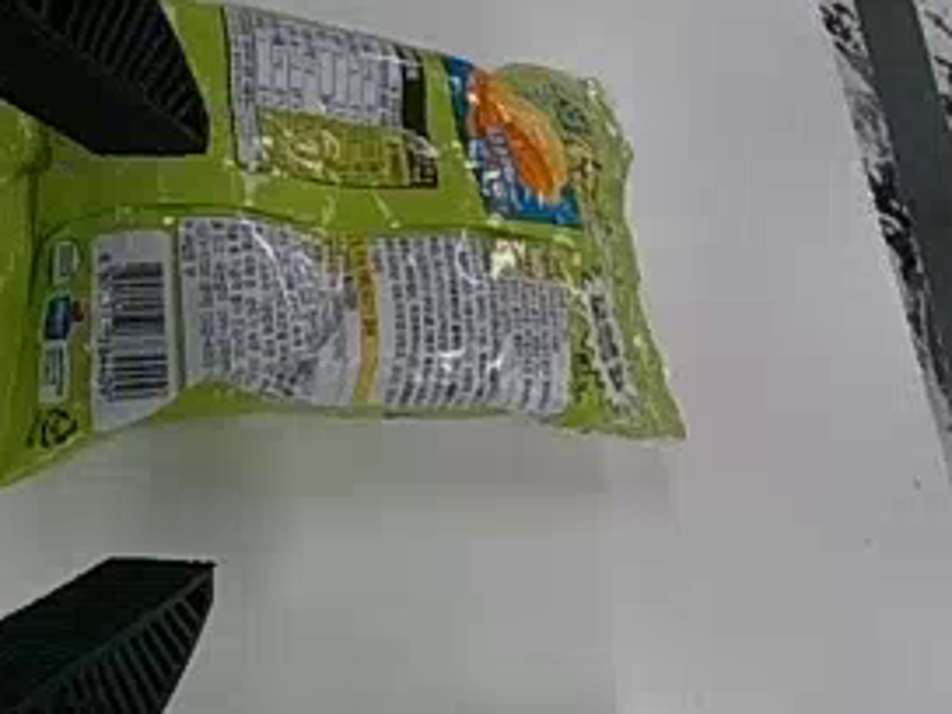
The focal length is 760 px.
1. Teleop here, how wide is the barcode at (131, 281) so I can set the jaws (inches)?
Approx. 0.7 in
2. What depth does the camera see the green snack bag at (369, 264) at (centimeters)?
Approx. 22.7 cm
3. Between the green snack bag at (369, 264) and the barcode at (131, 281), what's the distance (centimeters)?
Approx. 6.5 cm
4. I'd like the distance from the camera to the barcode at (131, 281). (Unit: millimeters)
Approx. 197 mm
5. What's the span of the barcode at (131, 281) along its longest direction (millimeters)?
Approx. 36 mm
